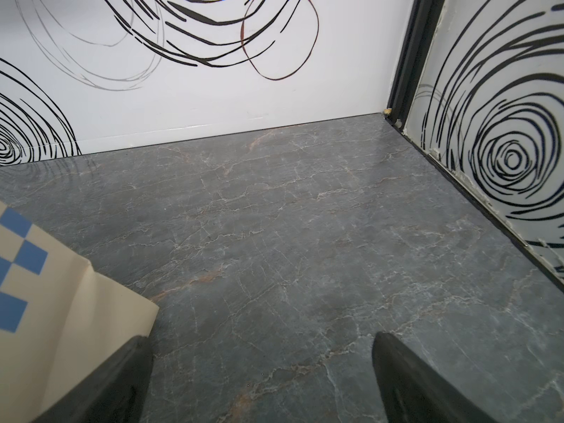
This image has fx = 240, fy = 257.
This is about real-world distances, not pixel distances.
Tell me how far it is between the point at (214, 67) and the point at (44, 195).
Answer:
Between the point at (214, 67) and the point at (44, 195), the distance is 32.1 cm.
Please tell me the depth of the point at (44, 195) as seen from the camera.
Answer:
The camera sees the point at (44, 195) at a depth of 32.1 cm.
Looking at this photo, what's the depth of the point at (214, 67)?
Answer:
The point at (214, 67) is at a depth of 38.8 cm.
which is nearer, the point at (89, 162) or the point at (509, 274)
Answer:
Comparing the point at (89, 162) and the point at (509, 274), the smaller distance from the camera belongs to the point at (509, 274).
